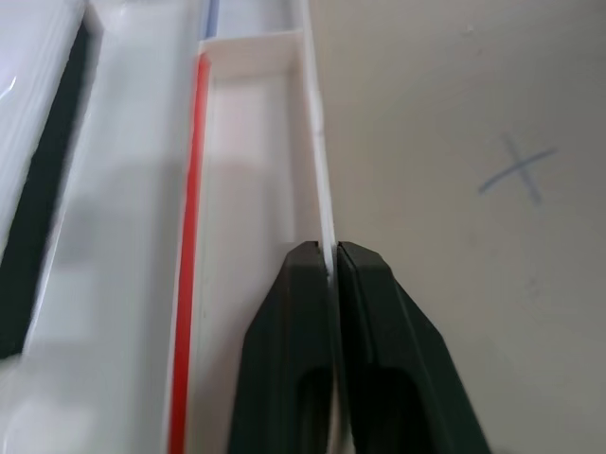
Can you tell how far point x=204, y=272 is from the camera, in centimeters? 10.6cm.
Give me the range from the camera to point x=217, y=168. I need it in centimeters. 12.4cm.
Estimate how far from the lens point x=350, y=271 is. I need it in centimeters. 7.5cm.
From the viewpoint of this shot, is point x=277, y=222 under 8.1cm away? Nope.
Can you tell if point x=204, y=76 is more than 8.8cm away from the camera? Yep.
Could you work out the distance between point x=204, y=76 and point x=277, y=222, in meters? 0.066m.
